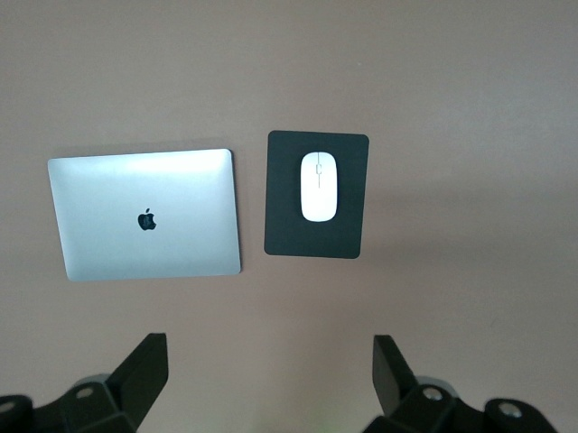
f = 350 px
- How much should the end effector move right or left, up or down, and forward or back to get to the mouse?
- right 52 mm, up 116 mm, forward 404 mm
